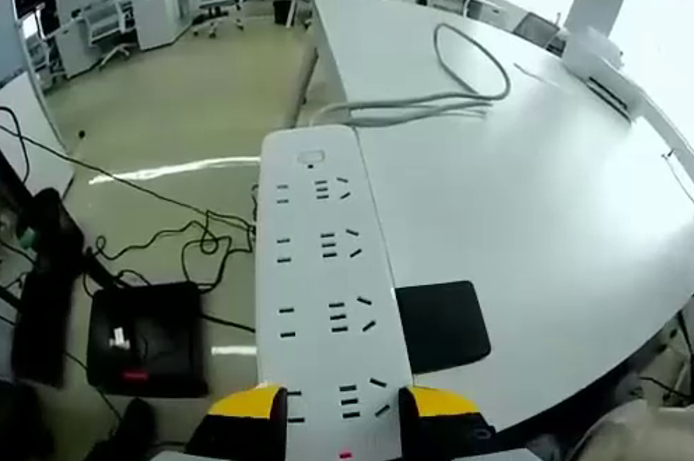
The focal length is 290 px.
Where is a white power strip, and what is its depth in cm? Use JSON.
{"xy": [332, 341], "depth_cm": 13.6}
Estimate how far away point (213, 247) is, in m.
1.007
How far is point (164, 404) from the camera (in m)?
0.719
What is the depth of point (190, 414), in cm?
72.2
